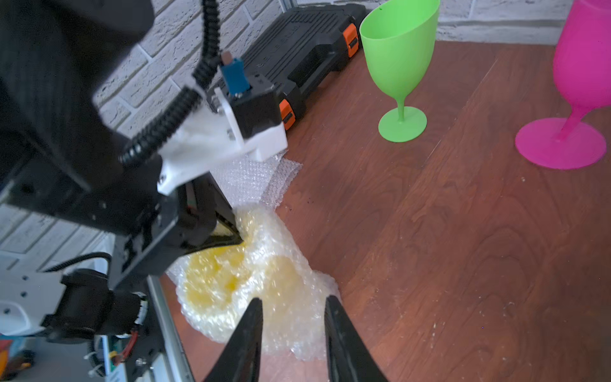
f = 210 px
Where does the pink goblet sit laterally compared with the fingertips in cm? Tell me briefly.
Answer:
Around 30.0 centimetres right.
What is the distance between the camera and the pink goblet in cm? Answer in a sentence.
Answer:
The depth is 25.7 centimetres.
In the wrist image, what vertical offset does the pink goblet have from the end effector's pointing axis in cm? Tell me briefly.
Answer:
Target offset 1.5 centimetres up.
